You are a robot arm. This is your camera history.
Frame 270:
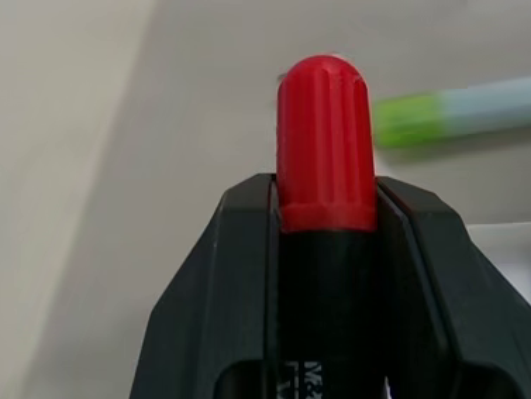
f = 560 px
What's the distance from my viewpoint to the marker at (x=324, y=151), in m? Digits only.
0.092
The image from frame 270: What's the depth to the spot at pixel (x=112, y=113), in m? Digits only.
0.385
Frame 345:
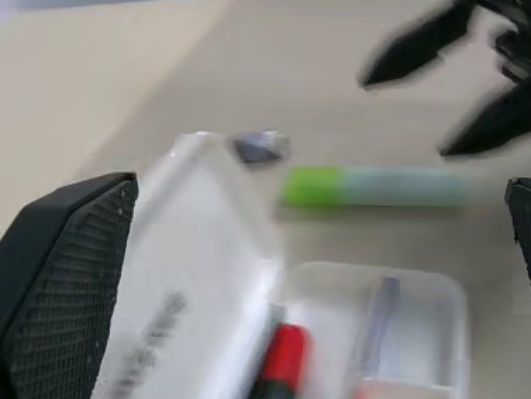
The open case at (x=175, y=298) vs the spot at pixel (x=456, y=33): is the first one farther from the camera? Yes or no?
No.
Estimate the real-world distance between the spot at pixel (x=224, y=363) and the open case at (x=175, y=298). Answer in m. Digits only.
0.043
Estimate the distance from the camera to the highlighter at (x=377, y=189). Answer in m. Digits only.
0.330
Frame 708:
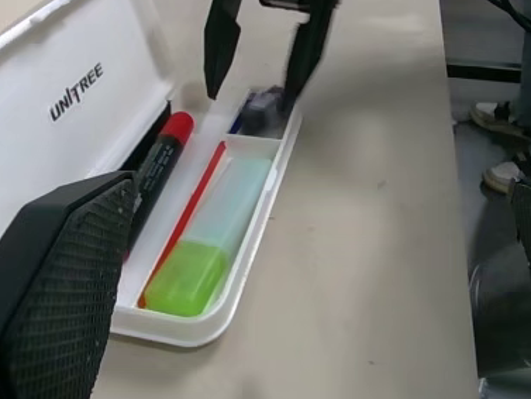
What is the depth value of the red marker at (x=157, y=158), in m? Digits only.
0.309
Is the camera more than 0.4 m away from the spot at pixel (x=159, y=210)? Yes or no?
No.
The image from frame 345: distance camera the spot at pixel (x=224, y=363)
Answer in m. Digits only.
0.245
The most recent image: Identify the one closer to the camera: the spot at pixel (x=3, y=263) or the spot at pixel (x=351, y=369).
spot at pixel (x=3, y=263)
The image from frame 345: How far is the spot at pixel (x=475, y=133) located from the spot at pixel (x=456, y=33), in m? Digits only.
0.083
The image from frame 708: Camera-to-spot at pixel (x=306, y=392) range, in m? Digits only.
0.213
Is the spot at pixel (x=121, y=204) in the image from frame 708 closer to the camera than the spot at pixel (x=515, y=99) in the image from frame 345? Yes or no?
Yes.
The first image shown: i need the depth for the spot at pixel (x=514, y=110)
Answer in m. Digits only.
0.263
